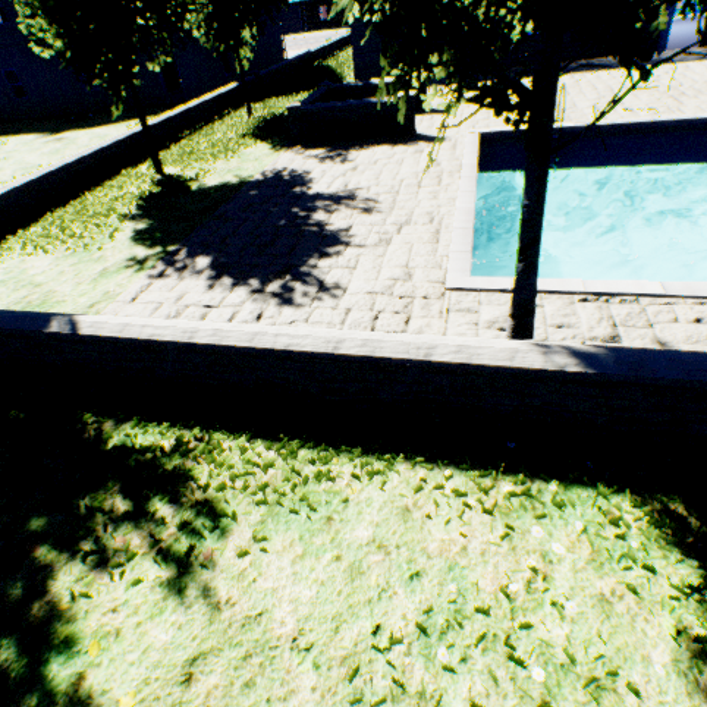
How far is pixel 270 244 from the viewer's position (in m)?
8.08

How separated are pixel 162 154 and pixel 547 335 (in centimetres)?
1343

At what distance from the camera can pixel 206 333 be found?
4.64 meters

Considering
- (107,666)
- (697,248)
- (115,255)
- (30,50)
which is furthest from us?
(30,50)

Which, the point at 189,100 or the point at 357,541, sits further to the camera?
the point at 189,100

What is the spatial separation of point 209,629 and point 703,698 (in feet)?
9.66

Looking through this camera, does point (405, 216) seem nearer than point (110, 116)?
Yes

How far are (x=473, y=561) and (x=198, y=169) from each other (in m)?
12.2

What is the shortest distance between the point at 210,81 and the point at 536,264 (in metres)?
23.2

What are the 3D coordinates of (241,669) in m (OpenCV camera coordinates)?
(-0.73, 2.00, 3.10)

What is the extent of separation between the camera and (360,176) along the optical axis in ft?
34.2

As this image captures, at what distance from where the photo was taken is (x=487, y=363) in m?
4.00

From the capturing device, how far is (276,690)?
3009 millimetres

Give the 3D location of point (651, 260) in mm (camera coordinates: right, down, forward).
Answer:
(6560, -2128, 10789)

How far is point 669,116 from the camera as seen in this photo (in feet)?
36.9

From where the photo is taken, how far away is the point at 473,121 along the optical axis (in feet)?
43.3

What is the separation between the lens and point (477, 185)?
1295 cm

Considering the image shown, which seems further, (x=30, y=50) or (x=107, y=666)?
(x=30, y=50)

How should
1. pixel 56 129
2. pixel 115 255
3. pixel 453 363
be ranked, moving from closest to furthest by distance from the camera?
pixel 453 363
pixel 115 255
pixel 56 129

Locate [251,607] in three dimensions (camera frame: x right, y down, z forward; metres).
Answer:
(-0.73, 1.77, 3.39)

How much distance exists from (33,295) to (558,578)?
8274 millimetres

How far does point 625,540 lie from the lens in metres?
3.57

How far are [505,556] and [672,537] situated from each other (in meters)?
1.17
